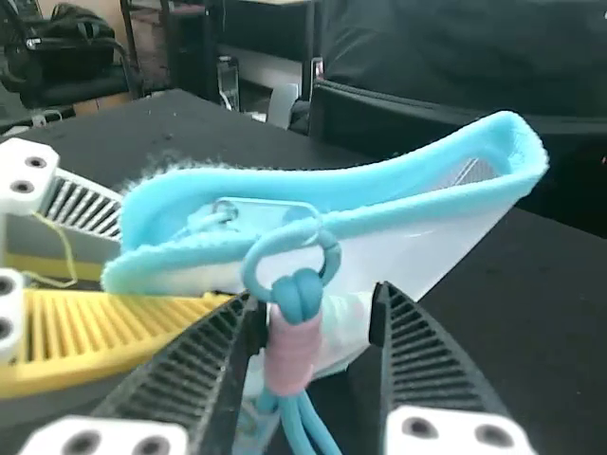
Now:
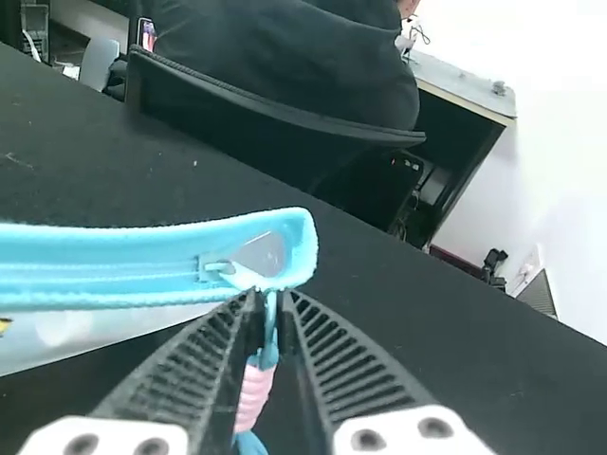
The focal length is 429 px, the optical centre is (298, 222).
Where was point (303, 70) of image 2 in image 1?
[490, 65]
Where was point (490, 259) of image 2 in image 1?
out of view
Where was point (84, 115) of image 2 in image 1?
[277, 151]
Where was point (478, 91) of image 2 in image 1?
out of view
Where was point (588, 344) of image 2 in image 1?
out of view
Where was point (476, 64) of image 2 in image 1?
out of view
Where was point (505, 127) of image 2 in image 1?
out of view
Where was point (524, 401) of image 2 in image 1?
out of view
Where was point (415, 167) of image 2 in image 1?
out of view
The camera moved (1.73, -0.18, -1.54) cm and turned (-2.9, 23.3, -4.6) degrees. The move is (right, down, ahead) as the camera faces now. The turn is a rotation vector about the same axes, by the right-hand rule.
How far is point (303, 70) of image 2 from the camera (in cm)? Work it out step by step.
Match in image 1: (490, 65)
Lens distortion: small
Corrected for the turn = (490, 65) rotated by (2.9, -23.3, 4.6) degrees = (317, 64)
Parallax in x = 317 - 303 = 14 px
Pixels from centre = 317 - 298 = 19 px
Depth = (focal length * move right - pixels from centre * move ahead) / parallax = (429 * 1.73 - 19 * (-1.54)) / 14 = (742.17 - (-29.26)) / 14 = 771.43 / 14 = 55.1 cm
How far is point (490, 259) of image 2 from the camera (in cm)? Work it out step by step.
Match in image 1: out of view, so can't triangulate
Estimated depth: about 128.4 cm
